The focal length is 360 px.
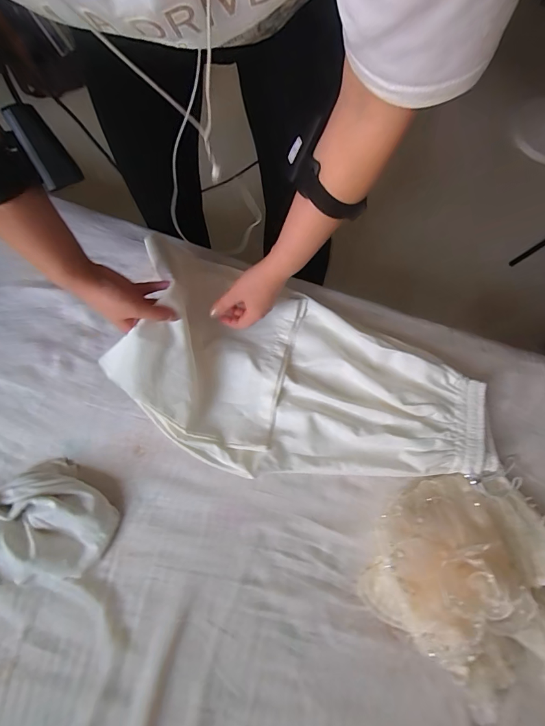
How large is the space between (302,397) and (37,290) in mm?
467

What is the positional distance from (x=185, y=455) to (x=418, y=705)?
0.452m

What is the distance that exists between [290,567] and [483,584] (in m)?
0.242

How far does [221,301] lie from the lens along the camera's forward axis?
47.9 centimetres

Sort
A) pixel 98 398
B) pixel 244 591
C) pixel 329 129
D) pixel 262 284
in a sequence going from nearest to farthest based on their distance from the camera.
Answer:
pixel 329 129 < pixel 262 284 < pixel 244 591 < pixel 98 398

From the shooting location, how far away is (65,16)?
221 mm

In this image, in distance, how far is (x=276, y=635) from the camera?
1.608 feet

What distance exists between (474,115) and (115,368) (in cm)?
181.5

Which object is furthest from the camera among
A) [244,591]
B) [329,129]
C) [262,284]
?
[244,591]

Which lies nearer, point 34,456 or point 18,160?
point 18,160

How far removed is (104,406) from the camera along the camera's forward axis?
0.551 metres

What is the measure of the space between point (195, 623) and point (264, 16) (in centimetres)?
63.2

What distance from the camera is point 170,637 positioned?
47.8cm

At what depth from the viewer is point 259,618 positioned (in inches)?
19.40

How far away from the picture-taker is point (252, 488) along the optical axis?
1.738ft

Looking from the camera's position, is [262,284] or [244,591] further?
[244,591]

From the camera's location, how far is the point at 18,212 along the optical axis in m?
0.338

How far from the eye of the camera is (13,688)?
46.0cm

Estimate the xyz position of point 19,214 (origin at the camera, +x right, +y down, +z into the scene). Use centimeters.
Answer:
(-24.0, -14.1, 34.0)

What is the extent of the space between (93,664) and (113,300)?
475 mm

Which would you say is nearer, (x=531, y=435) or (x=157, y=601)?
(x=157, y=601)

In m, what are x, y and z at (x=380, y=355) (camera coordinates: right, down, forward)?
(0.165, -0.011, 0.547)

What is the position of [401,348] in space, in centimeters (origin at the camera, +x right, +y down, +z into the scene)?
(19.9, -2.2, 55.0)
